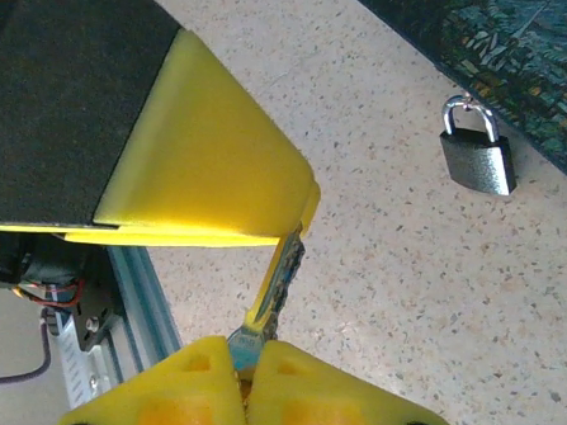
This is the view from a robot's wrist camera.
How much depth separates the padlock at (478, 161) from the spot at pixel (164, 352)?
Subtracting the depth of the padlock at (478, 161) from that of the spot at pixel (164, 352) gives 0.164 m.
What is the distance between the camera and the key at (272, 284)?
Along the camera's viewing axis, the key at (272, 284) is 0.096 m out.
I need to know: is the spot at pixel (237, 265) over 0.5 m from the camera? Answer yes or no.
no
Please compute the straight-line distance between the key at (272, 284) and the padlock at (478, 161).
From the key at (272, 284) to the padlock at (478, 161) it is 0.169 m.
